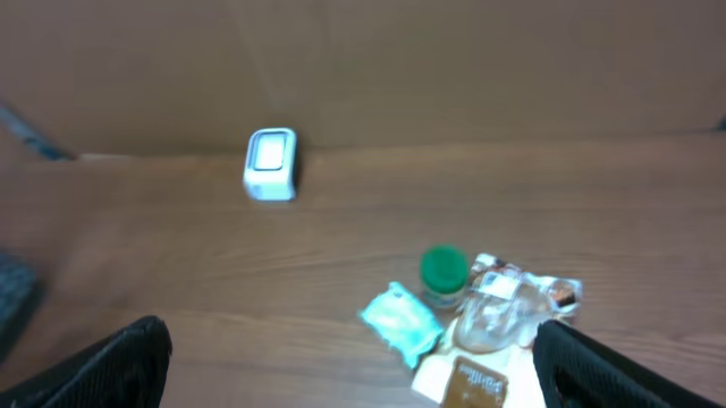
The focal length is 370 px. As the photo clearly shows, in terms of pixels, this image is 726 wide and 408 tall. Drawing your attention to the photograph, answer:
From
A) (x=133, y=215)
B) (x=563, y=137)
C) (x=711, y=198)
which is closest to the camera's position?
(x=711, y=198)

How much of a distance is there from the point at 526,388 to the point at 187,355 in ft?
1.60

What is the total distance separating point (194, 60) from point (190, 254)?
14.13 inches

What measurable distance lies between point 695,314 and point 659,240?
0.374 ft

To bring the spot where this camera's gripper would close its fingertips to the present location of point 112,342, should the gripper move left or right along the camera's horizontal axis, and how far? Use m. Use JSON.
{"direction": "left", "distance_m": 0.050}

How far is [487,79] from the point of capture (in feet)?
2.05

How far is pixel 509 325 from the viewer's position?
487 millimetres

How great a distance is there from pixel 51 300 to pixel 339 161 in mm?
604

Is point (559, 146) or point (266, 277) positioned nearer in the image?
point (266, 277)

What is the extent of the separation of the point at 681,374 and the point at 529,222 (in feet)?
0.87

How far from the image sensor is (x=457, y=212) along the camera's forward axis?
2.120 ft

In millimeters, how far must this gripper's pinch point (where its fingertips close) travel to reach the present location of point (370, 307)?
468

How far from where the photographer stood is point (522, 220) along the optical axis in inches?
24.22

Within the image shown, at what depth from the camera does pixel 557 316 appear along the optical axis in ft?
1.57

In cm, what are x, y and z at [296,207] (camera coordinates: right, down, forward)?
(-12.2, 1.1, 71.4)

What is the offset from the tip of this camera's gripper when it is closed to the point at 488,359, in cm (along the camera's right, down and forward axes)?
(16.3, 16.4, 36.8)

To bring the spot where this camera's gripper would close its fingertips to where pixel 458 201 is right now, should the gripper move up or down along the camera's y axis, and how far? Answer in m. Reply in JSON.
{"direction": "up", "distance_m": 0.037}

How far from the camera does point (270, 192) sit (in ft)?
2.33

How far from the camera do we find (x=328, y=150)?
2.616 ft

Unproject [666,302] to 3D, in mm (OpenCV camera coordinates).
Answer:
(421, 137, 500)

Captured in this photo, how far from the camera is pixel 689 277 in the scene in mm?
515

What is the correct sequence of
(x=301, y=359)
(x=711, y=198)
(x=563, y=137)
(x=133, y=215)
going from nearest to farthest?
(x=301, y=359) < (x=711, y=198) < (x=563, y=137) < (x=133, y=215)

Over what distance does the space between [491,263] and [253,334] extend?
1.268 ft

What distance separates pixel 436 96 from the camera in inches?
26.17

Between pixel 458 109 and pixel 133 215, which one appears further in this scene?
pixel 133 215

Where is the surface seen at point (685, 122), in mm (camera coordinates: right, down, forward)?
(579, -141, 647)
